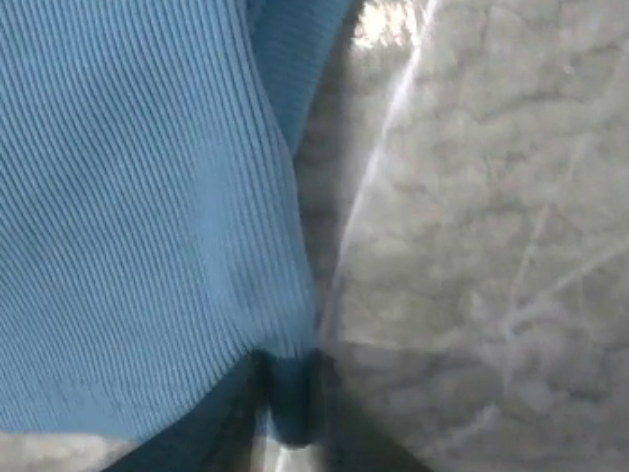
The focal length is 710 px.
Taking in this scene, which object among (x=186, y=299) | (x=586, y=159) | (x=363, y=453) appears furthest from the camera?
(x=186, y=299)

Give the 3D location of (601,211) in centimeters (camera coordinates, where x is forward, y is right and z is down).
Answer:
(12.9, 5.2, -0.4)

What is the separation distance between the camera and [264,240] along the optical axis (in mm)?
138

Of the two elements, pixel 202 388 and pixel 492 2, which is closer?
pixel 492 2

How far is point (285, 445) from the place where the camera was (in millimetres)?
155

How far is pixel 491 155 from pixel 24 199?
0.311ft

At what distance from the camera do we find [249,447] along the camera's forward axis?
11.5cm

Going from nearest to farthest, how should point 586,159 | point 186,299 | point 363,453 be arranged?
1. point 363,453
2. point 586,159
3. point 186,299

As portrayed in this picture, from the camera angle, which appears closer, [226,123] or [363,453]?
[363,453]

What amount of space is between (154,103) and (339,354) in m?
0.063

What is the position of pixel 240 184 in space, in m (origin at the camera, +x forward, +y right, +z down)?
(0.136, -0.014, -0.010)

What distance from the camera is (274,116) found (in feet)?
0.449

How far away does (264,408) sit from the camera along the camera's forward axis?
0.468 feet

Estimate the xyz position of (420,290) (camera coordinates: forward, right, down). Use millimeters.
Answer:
(142, 21, 11)

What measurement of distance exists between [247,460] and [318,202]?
5.6 centimetres

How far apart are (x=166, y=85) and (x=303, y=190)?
0.034 meters

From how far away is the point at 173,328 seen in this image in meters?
0.151

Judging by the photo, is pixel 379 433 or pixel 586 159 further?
pixel 586 159

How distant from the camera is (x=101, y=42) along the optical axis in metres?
0.136

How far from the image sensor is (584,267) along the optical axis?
13.2cm

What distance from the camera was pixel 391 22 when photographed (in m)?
0.135

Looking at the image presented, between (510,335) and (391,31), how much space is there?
0.063m
